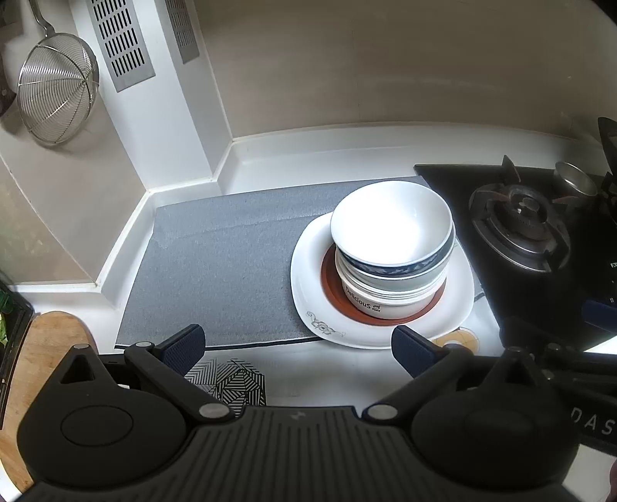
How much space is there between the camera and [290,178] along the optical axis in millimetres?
529

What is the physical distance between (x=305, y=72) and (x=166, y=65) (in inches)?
10.28

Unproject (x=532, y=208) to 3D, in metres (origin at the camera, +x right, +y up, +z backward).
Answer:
(0.362, 0.077, -0.336)

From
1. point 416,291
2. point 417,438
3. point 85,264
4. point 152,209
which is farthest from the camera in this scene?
point 152,209

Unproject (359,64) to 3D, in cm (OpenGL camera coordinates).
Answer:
(10.9, 36.4, -44.4)

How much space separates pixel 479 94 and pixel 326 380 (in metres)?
0.624

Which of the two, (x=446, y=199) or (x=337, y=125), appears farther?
(x=337, y=125)

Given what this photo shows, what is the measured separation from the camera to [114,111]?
1.172ft

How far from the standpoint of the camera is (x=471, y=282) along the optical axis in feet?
0.929

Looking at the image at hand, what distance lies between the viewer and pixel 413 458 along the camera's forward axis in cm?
4.3

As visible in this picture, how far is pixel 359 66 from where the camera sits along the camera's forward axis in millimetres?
447

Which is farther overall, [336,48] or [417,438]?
[336,48]

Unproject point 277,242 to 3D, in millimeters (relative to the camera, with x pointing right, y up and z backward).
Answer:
(-35, 23, -416)

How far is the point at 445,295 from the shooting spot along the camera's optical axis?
11.36 inches

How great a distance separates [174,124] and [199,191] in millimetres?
135

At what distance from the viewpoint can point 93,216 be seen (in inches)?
13.76

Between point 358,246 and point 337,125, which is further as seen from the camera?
point 337,125

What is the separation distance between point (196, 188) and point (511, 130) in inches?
27.96

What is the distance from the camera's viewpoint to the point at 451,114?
0.503 meters

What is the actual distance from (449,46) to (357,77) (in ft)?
0.682

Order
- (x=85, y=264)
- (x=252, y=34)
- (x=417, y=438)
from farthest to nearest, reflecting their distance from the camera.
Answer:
1. (x=252, y=34)
2. (x=85, y=264)
3. (x=417, y=438)

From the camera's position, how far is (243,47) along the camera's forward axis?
1.371 feet

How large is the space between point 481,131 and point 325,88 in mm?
362
